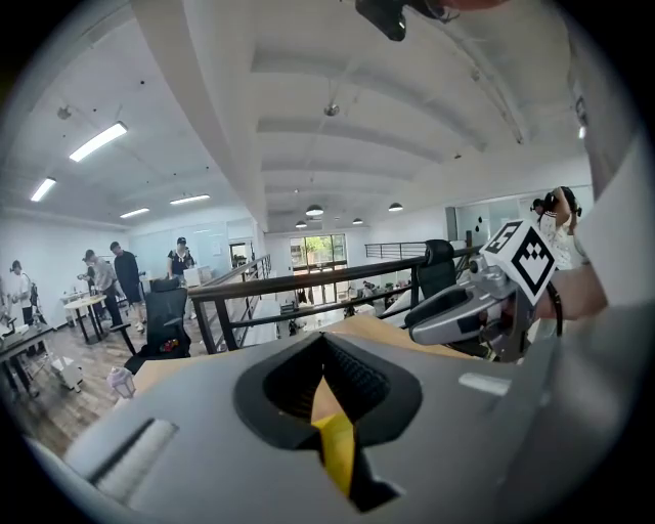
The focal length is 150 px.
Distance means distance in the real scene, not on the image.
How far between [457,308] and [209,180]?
594.1cm

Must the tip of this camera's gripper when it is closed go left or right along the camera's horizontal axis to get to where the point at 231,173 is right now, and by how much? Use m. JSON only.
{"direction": "left", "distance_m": 1.131}

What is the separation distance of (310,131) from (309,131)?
0.02 m

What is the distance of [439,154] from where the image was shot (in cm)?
366.5

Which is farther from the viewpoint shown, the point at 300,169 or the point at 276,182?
the point at 276,182

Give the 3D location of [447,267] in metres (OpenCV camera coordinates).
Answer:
(0.969, 0.062, 1.020)

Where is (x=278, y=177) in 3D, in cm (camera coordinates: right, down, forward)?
(-151.1, -274.9, 467.8)

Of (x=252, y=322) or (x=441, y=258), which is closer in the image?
(x=252, y=322)

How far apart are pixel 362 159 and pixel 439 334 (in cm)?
532.4

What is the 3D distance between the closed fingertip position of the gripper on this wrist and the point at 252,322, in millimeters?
916

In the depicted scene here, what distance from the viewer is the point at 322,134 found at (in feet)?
9.56

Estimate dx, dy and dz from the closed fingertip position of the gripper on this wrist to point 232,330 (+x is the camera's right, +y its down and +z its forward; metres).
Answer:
(-0.565, 0.376, 0.703)

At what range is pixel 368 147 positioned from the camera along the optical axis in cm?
363.1

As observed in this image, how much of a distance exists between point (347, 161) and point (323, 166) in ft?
2.49

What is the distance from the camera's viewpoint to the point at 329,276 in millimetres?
943

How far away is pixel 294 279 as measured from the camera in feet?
2.90

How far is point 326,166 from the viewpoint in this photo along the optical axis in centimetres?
444.0

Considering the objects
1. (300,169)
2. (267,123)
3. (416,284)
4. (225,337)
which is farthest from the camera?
(300,169)

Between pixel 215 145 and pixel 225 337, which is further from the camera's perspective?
pixel 215 145

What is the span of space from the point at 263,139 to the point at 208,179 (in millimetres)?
2436

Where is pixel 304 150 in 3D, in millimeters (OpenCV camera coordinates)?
(-527, -2912, 3600)

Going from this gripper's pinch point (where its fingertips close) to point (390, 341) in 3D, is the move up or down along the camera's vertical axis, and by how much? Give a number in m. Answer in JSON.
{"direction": "down", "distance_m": 0.301}

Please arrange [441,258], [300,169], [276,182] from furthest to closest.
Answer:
[276,182], [300,169], [441,258]

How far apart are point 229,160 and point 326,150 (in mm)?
3271

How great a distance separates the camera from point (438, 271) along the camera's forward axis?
967 millimetres

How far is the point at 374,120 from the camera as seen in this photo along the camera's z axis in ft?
8.48

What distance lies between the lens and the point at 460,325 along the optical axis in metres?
0.12
